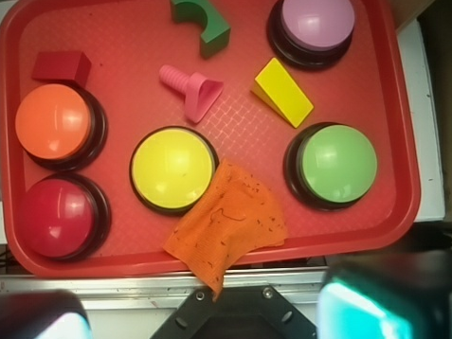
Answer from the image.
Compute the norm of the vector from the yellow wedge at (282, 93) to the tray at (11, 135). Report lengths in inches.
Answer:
approximately 10.6 in
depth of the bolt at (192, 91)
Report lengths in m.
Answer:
approximately 0.272 m
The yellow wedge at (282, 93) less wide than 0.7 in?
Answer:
no
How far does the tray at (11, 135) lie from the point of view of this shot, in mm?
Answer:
approximately 301 mm
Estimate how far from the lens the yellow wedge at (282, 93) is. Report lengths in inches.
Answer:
approximately 11.8 in
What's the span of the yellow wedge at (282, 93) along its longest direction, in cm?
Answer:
approximately 6.4 cm
